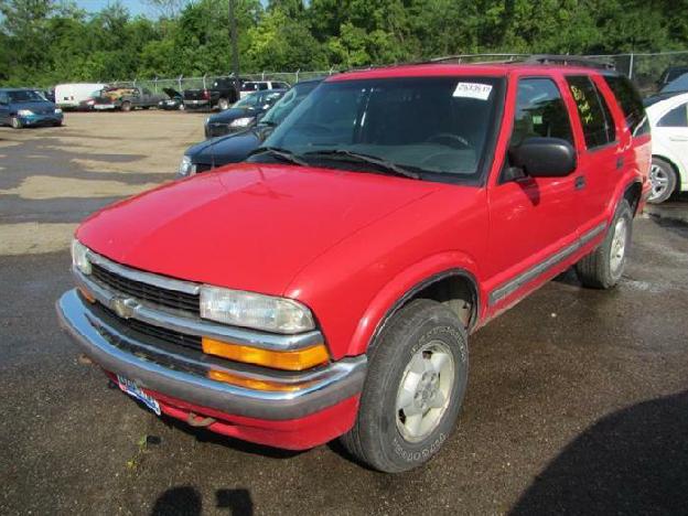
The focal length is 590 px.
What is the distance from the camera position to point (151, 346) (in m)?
2.57

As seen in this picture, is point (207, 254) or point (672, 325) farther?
point (672, 325)

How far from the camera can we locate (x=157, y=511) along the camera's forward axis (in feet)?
8.77

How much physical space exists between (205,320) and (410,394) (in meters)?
1.01

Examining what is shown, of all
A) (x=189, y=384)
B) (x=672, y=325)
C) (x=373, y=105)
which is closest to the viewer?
(x=189, y=384)

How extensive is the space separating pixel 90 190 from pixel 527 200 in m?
9.41

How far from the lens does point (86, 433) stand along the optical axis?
3256 millimetres

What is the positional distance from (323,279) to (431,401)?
1.02 meters

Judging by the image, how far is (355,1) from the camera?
1850 inches

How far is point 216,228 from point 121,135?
853 inches

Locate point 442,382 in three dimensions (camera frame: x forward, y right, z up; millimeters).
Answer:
(2999, 499, -628)

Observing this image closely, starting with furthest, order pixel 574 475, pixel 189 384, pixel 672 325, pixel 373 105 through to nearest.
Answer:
pixel 672 325 → pixel 373 105 → pixel 574 475 → pixel 189 384

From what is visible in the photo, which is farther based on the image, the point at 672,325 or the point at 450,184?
the point at 672,325

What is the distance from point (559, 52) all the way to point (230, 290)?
36595 mm

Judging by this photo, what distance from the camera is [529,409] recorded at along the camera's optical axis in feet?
11.2

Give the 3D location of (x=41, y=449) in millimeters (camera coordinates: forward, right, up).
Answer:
(3137, -1604, -1014)

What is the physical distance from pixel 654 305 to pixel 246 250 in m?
3.89

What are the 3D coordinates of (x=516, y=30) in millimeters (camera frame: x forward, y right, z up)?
(42638, 12413, 16382)

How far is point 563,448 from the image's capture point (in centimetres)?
307

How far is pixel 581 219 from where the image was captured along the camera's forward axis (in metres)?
4.23

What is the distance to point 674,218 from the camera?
7930mm

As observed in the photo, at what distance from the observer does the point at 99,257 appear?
2846 millimetres
